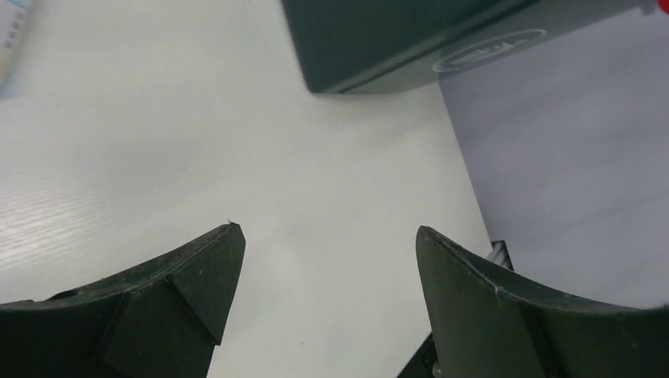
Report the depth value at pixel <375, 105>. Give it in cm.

About 57.1 centimetres

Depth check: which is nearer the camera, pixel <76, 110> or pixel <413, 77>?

Pixel <76, 110>

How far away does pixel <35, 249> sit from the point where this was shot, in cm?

About 25.6 centimetres

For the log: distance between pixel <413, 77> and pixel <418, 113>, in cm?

About 16.9 centimetres

